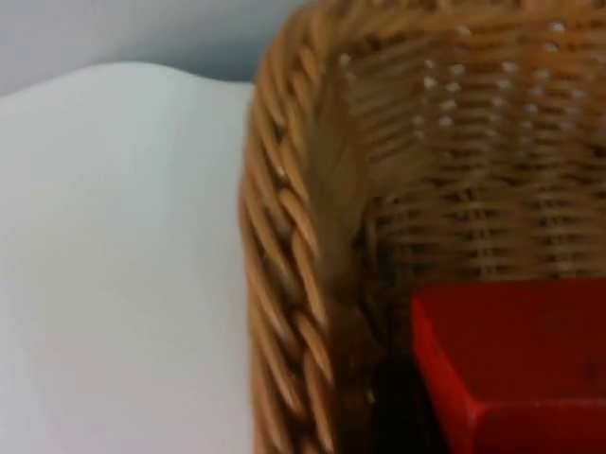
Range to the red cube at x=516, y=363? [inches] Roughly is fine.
4 inches
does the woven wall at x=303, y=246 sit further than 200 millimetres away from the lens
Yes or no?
no
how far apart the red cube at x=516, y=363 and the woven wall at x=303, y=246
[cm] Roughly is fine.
4 centimetres
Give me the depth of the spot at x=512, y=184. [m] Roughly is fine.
0.17 metres
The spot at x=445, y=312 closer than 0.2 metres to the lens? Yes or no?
yes
